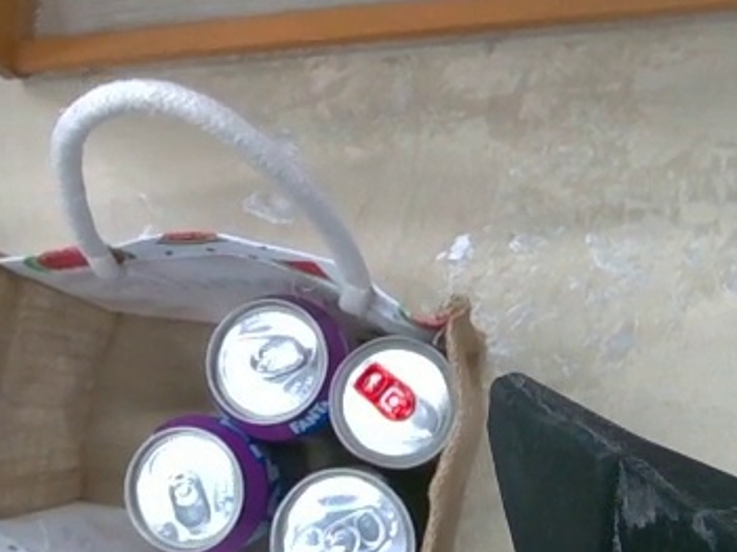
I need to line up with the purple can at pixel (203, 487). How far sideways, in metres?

Roughly 0.018 m to the left for the purple can at pixel (203, 487).

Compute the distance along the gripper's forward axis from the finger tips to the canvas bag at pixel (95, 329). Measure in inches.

I'd say 7.7 in.

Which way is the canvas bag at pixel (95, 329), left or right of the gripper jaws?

Left!

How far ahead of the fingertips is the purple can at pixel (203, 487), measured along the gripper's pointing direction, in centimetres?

8.0 cm forward.

